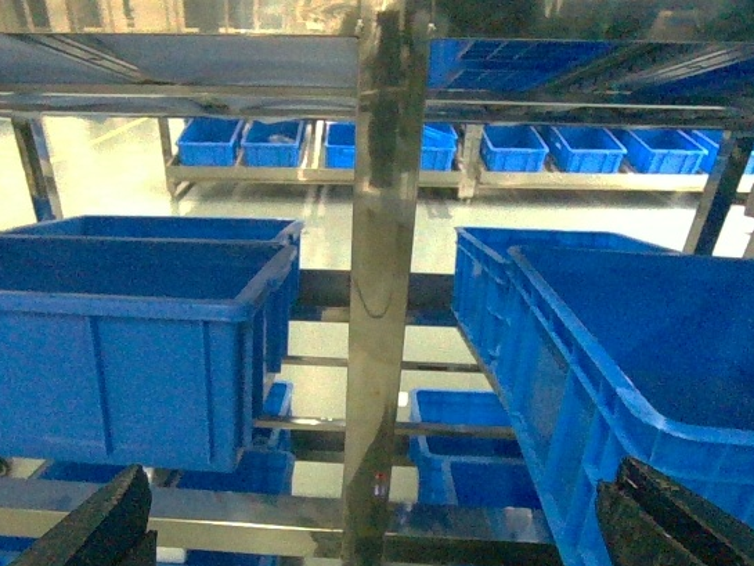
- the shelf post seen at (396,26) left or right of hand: Right.
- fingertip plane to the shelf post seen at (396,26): 25.9 centimetres.
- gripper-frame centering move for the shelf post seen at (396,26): Right by 2.5 centimetres, then up by 6.7 centimetres.
